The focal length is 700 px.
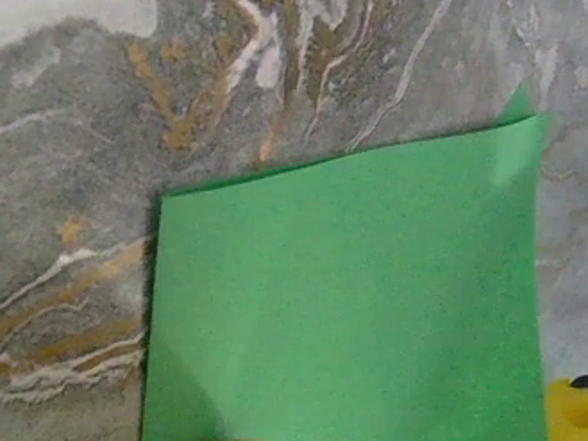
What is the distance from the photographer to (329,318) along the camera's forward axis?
0.330 ft

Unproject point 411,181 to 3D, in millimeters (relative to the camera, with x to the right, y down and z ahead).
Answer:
(17, -6, 106)

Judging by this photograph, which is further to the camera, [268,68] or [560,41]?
[560,41]

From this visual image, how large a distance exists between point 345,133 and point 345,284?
0.023 metres

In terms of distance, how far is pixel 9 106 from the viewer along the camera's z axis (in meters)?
0.054

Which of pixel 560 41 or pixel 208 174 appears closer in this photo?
pixel 208 174

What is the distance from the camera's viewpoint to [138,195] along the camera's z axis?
6.8cm

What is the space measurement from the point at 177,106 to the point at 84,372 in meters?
0.028

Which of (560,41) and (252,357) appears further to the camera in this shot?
(560,41)

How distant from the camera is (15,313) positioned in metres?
0.061

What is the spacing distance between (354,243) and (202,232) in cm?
3.0

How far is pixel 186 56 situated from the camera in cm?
6.7

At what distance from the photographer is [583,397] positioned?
0.163 metres

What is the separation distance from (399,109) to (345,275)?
2.4cm

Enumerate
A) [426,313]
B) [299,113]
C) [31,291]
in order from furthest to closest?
[426,313]
[299,113]
[31,291]

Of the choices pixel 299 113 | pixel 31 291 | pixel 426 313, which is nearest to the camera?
pixel 31 291

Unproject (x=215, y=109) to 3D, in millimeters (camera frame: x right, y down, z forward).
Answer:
(-8, -11, 72)

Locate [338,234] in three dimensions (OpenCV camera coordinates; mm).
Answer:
(6, 2, 96)

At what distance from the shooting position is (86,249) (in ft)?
0.212

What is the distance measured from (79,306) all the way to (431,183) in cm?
6.2

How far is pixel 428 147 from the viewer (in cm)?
10.7

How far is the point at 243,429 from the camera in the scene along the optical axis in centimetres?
9.3
